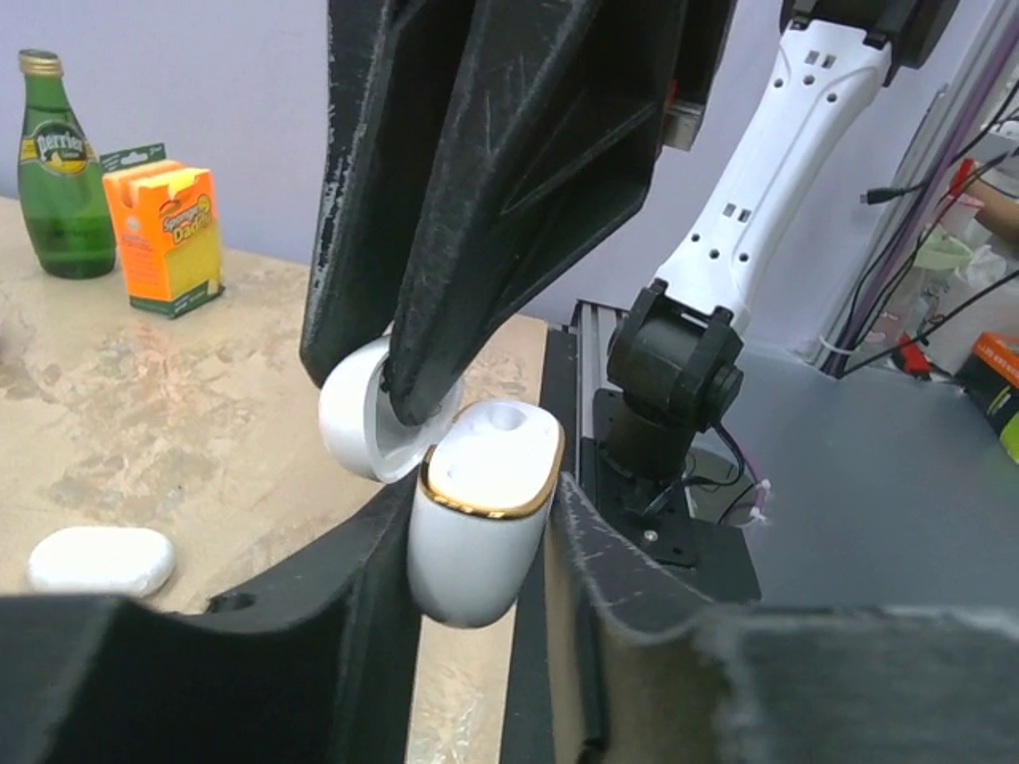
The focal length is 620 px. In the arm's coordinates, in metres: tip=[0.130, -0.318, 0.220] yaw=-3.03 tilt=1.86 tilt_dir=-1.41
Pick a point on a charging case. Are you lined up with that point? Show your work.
Charging case: at (478, 534)
Where the gripper would land if it went straight down: (485, 489)
Offset right in the picture ~ -0.003 m
Offset up in the picture ~ -0.040 m
Picture right, in the arm's axes = (cos(yaw), sin(yaw)) = (cos(-3.03), sin(-3.03)) = (-0.994, -0.111)
Picture up, in the arm's axes = (-sin(yaw), cos(yaw)) = (0.111, -0.994)
Move = offset right * picture right + offset up * picture up = -0.003 * (-0.994, -0.111) + (-0.040) * (0.111, -0.994) = (-0.001, 0.040) m
New position = tip + move = (0.130, -0.318) + (-0.001, 0.040) = (0.129, -0.278) m
Length of the move = sqrt((-0.001)**2 + 0.040**2) = 0.040 m
Lined up (within 0.02 m)? 0.040 >= 0.02, so no
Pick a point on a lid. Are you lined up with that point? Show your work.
Lid: at (360, 424)
Where the gripper would land if it went straight down: (485, 489)
Offset right in the picture ~ -0.024 m
Offset up in the picture ~ -0.034 m (as if seen from straight overhead; perspective puts the point's pixel above the landing spot)
Picture right, in the arm's axes = (cos(yaw), sin(yaw)) = (cos(-3.03), sin(-3.03)) = (-0.994, -0.111)
Picture up, in the arm's axes = (-sin(yaw), cos(yaw)) = (0.111, -0.994)
Move = offset right * picture right + offset up * picture up = -0.024 * (-0.994, -0.111) + (-0.034) * (0.111, -0.994) = (0.020, 0.036) m
New position = tip + move = (0.130, -0.318) + (0.020, 0.036) = (0.150, -0.282) m
Length of the move = sqrt(0.020**2 + 0.036**2) = 0.041 m
Lined up (within 0.02 m)? 0.041 >= 0.02, so no
